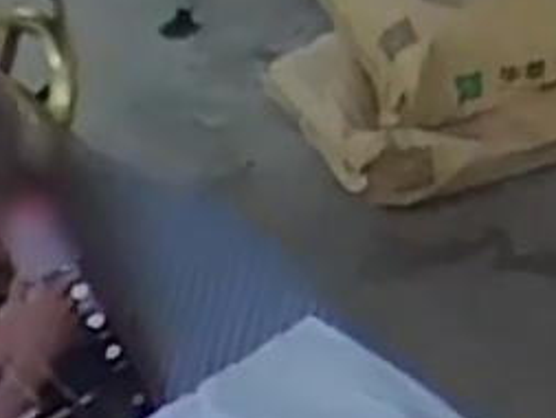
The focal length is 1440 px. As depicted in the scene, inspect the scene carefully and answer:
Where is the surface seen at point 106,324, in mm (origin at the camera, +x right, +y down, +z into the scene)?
(-60, 40, 502)

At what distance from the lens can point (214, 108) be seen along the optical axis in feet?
8.623

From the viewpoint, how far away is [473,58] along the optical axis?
2.186 m

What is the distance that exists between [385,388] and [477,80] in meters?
1.740

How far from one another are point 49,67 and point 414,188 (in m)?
1.546

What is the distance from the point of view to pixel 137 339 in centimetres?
51.5

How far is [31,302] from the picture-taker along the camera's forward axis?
0.489m

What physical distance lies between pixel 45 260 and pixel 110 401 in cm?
5.4

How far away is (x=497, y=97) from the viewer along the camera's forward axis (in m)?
2.243

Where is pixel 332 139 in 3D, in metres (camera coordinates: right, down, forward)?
(0.085, -0.107, 2.229)

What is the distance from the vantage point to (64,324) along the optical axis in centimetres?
49.7

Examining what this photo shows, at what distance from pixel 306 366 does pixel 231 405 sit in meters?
0.036

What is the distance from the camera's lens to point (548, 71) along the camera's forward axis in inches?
89.41

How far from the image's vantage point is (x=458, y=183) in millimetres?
2103

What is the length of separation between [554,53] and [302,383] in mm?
1833

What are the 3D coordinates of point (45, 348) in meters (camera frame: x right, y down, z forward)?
(-0.079, 0.047, 0.489)

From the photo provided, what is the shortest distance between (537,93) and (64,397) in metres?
1.862

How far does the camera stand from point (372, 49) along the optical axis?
2.315 metres
